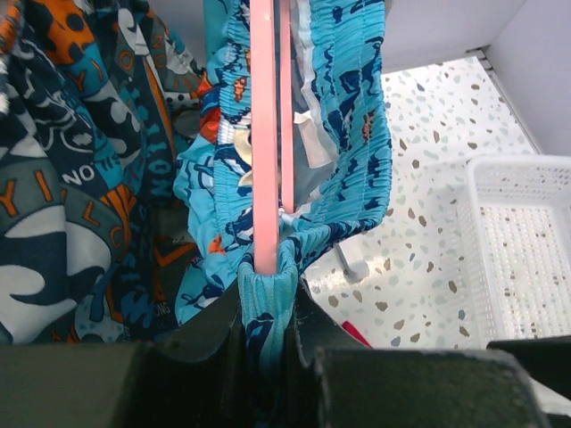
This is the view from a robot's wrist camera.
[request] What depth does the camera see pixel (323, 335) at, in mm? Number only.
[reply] 82
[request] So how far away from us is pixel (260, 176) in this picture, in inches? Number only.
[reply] 4.2
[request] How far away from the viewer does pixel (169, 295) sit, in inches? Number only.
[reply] 20.3
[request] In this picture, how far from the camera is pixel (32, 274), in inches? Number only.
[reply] 7.5
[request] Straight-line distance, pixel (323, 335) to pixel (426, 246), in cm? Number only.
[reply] 55.9
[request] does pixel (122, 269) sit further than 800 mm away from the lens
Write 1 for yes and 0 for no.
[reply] 0
